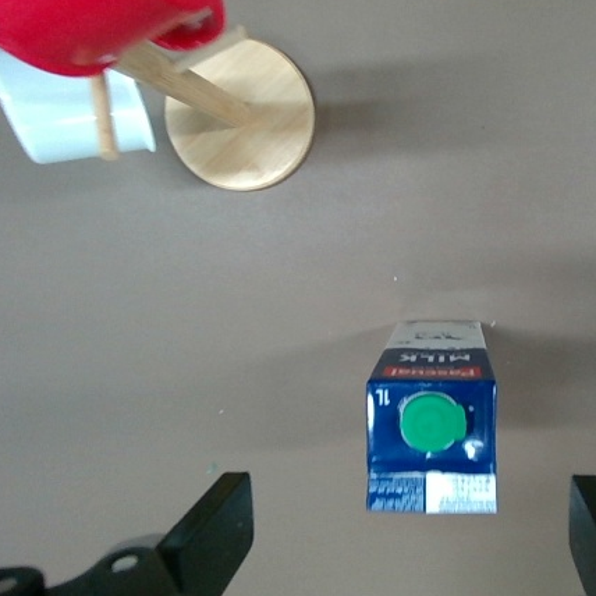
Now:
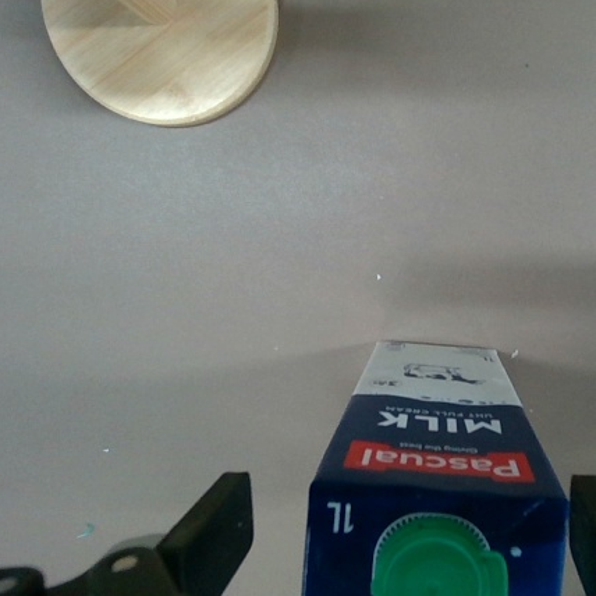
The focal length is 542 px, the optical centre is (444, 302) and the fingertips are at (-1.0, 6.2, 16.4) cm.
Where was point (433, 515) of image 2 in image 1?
[429, 393]
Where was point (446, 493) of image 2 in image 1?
[435, 381]
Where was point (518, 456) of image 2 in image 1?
[475, 368]
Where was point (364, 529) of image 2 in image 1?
[395, 402]
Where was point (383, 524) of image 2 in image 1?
[404, 398]
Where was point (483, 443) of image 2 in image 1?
[458, 364]
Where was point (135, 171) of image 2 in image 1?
[229, 222]
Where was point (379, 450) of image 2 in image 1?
[400, 369]
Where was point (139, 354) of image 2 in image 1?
[239, 344]
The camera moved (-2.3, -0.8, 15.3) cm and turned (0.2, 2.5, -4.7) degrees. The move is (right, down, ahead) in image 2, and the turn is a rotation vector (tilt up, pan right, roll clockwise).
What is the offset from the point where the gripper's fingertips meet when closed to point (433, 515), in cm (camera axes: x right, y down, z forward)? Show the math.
Same point in image 1: (429, 393)
Lens distortion: small
Without the rotation = (429, 393) rotated by (-0.2, -2.5, 4.7) degrees = (398, 393)
Shift in y = 393 − 515 = -122 px
Pixels from centre = 393 − 302 = 91 px
Depth = (focal length × move down − pixels from centre × move ahead) / shift = (542 × (-0.8) − 91 × 15.3) / (-122) = (-433.6 − 1392.3) / (-122) = -1825.9 / (-122) = 15.0 cm
Right of the camera = (x − centre x) × depth / focal length = (433 − 444) × 15.0 / 542 = -0.3 cm
Down from the camera = (y − centre y) × depth / focal length = (515 − 302) × 15.0 / 542 = 5.9 cm
Offset = (right, down, depth) − fingertips = (-0.3, 5.9, 15.0) − (-1.0, 6.2, 16.4) = (0.7, -0.3, -1.4) cm
Between the fingers? yes
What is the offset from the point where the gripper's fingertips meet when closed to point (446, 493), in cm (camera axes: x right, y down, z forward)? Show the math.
Same point in image 1: (435, 381)
Lens distortion: small
Without the rotation = (435, 381) rotated by (-0.2, -2.5, 4.7) degrees = (405, 381)
Shift in y = 381 − 493 = -112 px
Pixels from centre = 381 − 302 = 79 px
Depth = (focal length × move down − pixels from centre × move ahead) / shift = (542 × (-0.8) − 79 × 15.3) / (-112) = (-433.6 − 1208.7) / (-112) = -1642.3 / (-112) = 14.7 cm
Right of the camera = (x − centre x) × depth / focal length = (446 − 444) × 14.7 / 542 = 0.1 cm
Down from the camera = (y − centre y) × depth / focal length = (493 − 302) × 14.7 / 542 = 5.2 cm
Offset = (right, down, depth) − fingertips = (0.1, 5.2, 14.7) − (-1.0, 6.2, 16.4) = (1.1, -1.0, -1.7) cm
Between the fingers? maybe
